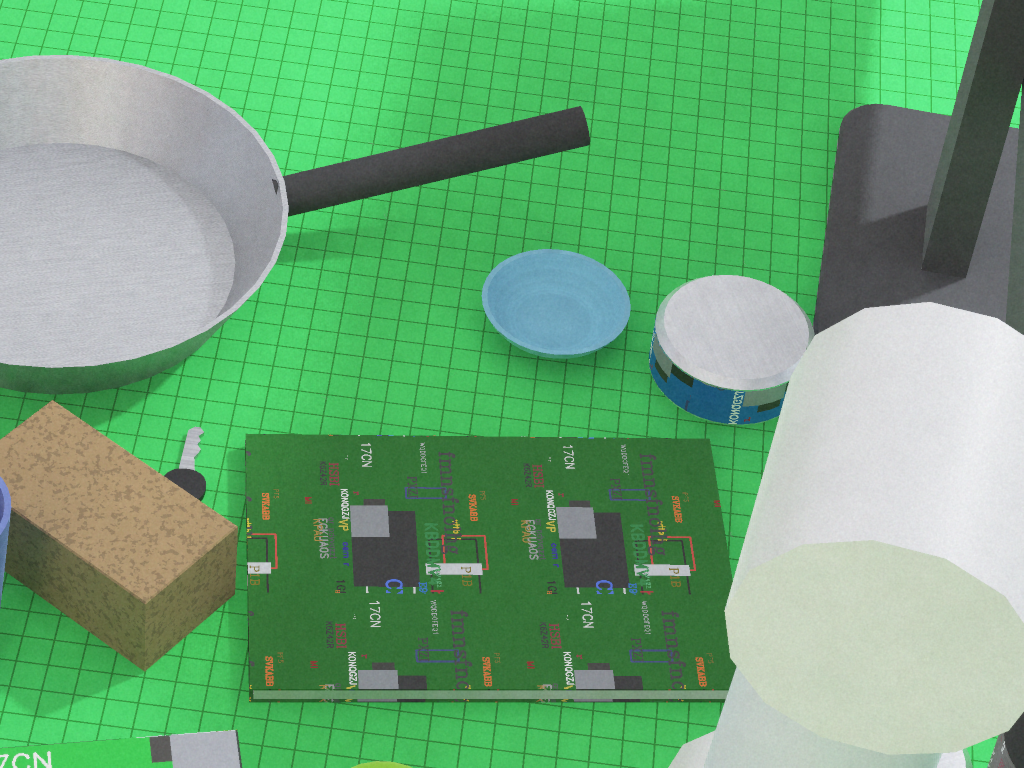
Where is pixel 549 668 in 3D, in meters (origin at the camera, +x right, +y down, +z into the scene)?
(0.018, 0.136, 1.418)

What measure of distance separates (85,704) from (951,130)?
22.39 inches

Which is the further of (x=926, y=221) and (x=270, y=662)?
(x=926, y=221)

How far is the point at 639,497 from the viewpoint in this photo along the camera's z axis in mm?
1500

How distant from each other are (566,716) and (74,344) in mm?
338

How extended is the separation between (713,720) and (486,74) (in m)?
0.477

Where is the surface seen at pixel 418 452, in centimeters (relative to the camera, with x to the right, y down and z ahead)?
(-4.8, 3.5, 150.7)

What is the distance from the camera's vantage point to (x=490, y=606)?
4.729 ft

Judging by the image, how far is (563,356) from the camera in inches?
61.24

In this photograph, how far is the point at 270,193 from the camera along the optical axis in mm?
1589

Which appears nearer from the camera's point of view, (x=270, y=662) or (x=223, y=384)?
(x=270, y=662)

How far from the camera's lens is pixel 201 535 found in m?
1.401

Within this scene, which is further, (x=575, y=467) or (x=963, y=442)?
(x=575, y=467)

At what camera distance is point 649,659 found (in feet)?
4.685

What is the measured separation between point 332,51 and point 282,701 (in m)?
0.478

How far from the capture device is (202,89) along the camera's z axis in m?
1.631

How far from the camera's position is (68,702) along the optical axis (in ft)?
4.561
